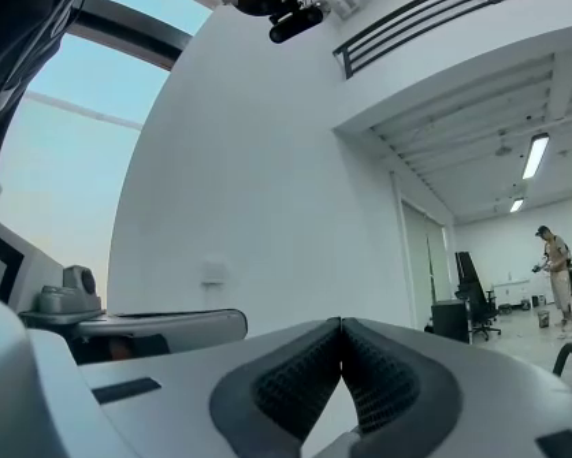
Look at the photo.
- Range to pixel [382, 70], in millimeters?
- Approximately 1188mm.
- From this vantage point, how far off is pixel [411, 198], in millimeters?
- About 2765mm from the camera.
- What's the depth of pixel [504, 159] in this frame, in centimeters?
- Looks like 178.2cm.
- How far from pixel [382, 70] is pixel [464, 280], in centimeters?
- About 523.1cm apart.
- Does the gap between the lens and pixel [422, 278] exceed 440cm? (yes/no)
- no
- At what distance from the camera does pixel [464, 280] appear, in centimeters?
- About 384.1cm.
